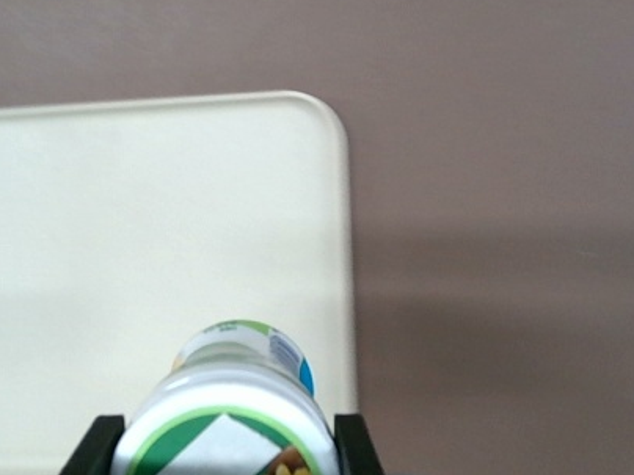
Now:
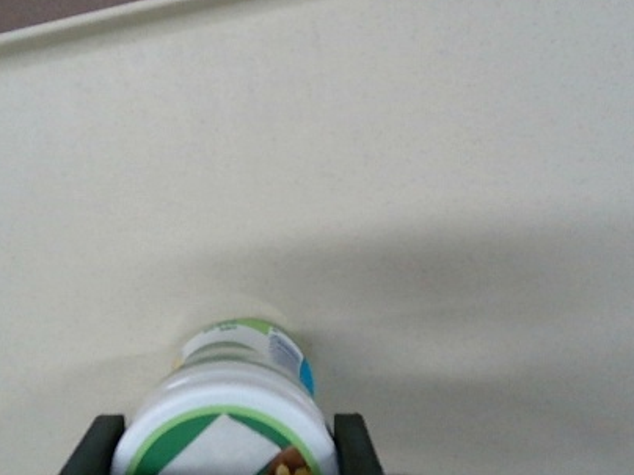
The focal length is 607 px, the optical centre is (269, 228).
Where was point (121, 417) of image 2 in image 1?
on the gripper
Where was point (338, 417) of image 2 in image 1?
on the gripper
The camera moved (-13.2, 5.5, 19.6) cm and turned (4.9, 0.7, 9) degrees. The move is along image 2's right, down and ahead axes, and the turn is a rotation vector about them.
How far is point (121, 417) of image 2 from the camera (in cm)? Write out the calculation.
Same point in image 1: it moves with the camera, so can't triangulate
Depth by eye ≈ 14.3 cm
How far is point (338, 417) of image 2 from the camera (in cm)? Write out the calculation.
Same point in image 1: it moves with the camera, so can't triangulate
Depth by eye ≈ 14.0 cm
